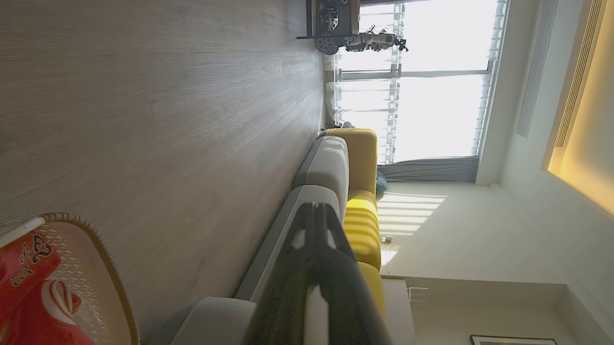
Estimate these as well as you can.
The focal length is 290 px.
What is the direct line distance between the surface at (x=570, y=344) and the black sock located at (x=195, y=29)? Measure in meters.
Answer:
Not visible
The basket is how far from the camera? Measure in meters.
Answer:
0.42
